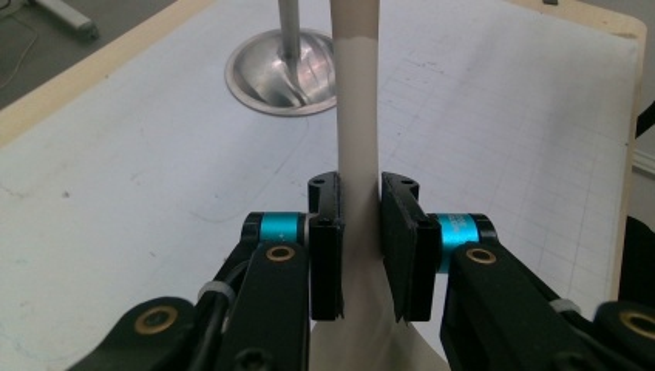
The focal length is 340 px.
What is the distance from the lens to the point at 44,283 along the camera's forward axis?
0.772 ft

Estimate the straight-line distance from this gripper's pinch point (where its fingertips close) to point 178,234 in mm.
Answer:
196

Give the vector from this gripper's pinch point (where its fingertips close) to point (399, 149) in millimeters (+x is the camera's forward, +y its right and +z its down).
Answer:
(202, 58, -40)

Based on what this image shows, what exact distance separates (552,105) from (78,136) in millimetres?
480

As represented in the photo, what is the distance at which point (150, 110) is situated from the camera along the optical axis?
0.335 metres

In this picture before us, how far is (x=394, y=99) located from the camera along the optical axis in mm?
354

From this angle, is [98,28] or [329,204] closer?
[329,204]

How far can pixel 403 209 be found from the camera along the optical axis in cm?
8.2

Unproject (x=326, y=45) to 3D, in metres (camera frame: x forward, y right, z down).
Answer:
(0.384, 0.001, -0.160)

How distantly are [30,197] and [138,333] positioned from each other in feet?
1.017

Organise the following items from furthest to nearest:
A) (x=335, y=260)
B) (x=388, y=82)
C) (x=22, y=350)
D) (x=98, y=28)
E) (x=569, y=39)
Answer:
1. (x=98, y=28)
2. (x=569, y=39)
3. (x=388, y=82)
4. (x=22, y=350)
5. (x=335, y=260)

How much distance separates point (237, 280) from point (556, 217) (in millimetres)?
298

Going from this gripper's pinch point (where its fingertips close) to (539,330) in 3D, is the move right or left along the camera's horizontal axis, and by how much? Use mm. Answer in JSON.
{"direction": "right", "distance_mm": 22}

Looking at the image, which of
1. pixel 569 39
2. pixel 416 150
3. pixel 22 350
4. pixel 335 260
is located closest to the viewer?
pixel 335 260

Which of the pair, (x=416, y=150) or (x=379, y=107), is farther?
(x=379, y=107)

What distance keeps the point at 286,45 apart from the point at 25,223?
0.279m

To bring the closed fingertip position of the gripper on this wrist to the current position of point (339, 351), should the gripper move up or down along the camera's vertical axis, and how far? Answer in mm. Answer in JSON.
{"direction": "down", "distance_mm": 41}

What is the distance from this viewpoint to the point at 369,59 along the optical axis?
0.093 metres

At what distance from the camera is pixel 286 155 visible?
12.10 inches

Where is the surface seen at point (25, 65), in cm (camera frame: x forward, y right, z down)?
(130.5, -118.1, -46.6)

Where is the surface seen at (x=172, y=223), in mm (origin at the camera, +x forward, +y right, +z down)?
(265, -122, 31)

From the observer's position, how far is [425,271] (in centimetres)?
7.6

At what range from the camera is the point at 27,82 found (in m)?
1.254

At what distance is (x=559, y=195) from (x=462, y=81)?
0.159 metres

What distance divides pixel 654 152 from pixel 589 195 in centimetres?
123.7

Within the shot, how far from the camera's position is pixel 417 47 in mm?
407

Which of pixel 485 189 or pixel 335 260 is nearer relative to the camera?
pixel 335 260
